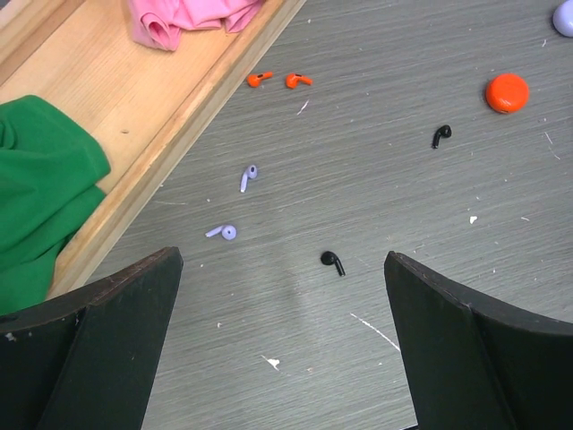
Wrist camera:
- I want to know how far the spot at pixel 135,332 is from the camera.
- around 10.6 centimeters
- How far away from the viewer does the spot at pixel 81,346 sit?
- around 7.8 centimeters
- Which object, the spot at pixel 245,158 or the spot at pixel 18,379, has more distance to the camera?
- the spot at pixel 245,158
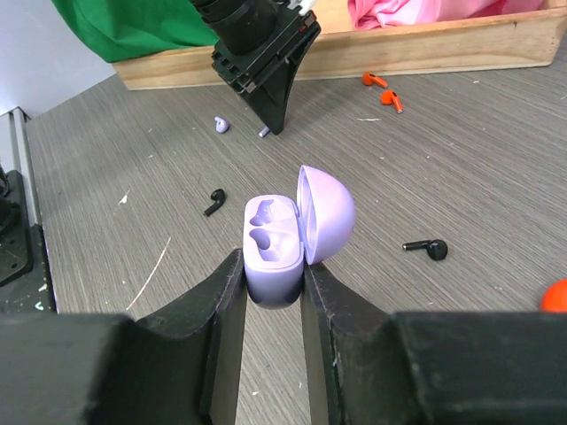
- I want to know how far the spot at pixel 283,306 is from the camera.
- around 12.2 centimeters
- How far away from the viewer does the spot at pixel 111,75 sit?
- around 60.7 centimeters
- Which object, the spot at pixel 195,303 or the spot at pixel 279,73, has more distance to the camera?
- the spot at pixel 279,73
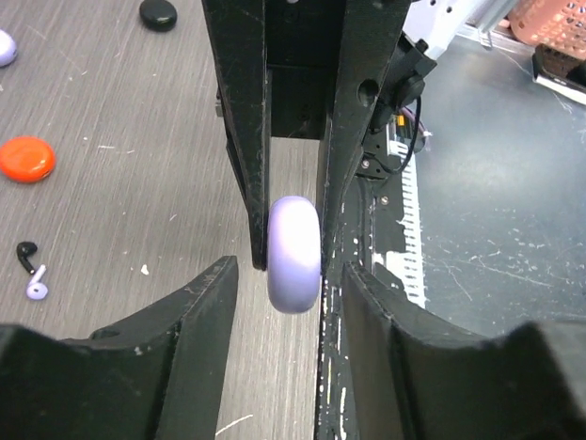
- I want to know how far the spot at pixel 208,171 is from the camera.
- around 43.9 centimeters
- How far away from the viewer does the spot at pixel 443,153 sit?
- around 54.8 centimeters
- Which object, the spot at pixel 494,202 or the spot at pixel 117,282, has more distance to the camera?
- the spot at pixel 494,202
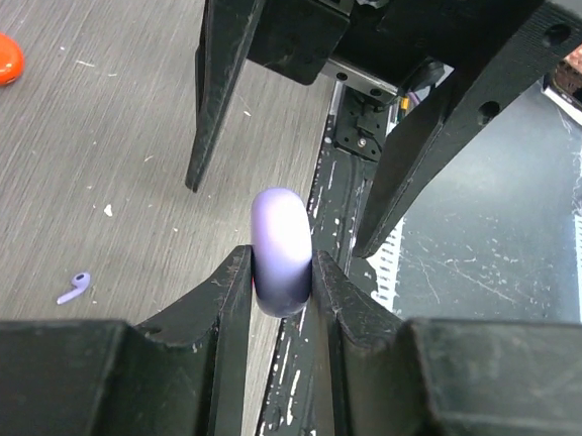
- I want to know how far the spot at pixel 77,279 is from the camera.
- around 32.7 centimeters
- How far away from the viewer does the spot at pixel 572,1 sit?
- around 12.5 centimeters
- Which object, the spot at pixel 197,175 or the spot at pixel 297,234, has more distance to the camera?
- the spot at pixel 197,175
